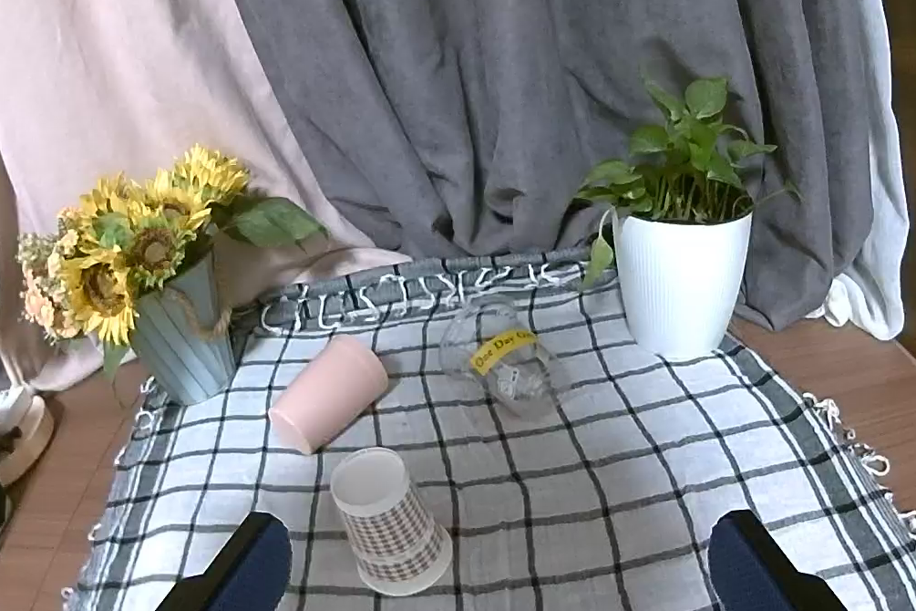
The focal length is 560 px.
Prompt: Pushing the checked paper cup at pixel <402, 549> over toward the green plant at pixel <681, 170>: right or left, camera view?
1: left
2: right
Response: 2

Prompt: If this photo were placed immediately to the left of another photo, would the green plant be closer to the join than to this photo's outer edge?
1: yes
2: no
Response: 1

